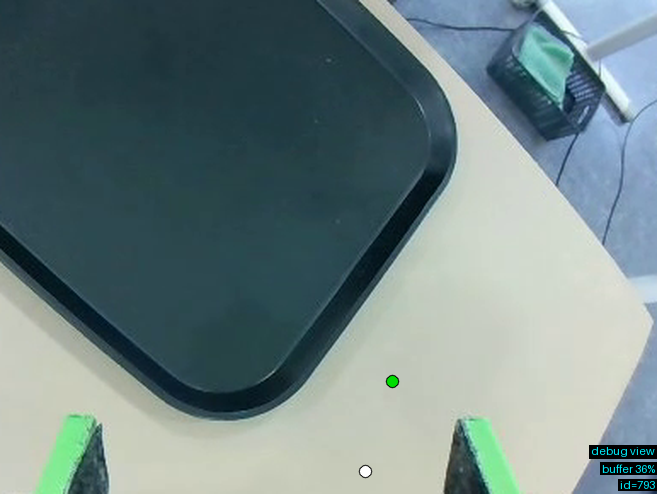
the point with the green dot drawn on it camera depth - 38.0cm
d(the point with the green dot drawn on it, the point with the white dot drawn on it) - 5.9cm
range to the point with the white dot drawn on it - 36.6cm
